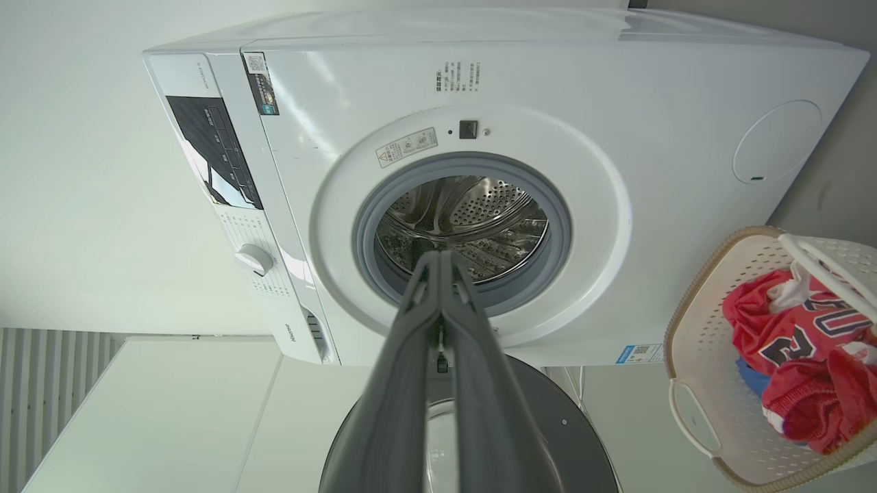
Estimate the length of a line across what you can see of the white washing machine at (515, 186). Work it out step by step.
Real size ~ 79.4 cm
Edge pixels: (202, 186), (788, 186)
Size in the image = 788 - 202 = 586 px
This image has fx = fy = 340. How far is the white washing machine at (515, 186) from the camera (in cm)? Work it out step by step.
Distance = focal length * real size / size in the image = 340 * 79.4 / 586 = 46.1 cm
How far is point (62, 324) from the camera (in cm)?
163.9
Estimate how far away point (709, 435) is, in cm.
45.5
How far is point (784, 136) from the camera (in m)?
0.400
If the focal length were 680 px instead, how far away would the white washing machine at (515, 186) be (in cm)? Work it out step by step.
Distance = focal length * real size / size in the image = 680 * 79.4 / 586 = 92.1 cm
